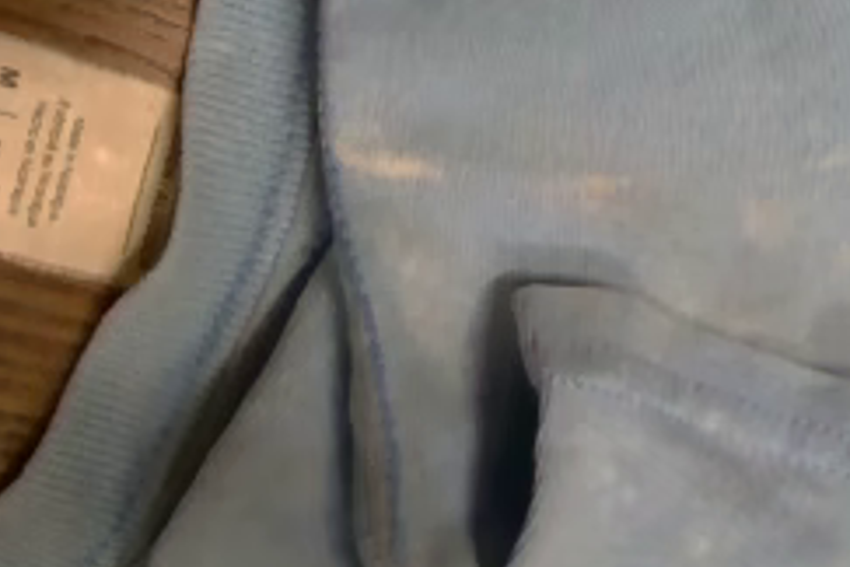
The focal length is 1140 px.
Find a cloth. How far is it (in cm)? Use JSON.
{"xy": [669, 61], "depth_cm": 16.0}
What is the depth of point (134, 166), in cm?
14.5
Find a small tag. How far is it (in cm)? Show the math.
Pixel: (54, 131)
Endpoints: (24, 261), (74, 60)
Size in pixels = sqrt((74 - 24)**2 + (261 - 60)**2) = 207 px
Actual size ~ 2.6 cm
Depth = focal length * actual size / size in pixels = 1140 * 2.6 / 207 = 14.3 cm
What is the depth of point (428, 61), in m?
0.15
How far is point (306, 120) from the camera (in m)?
0.14
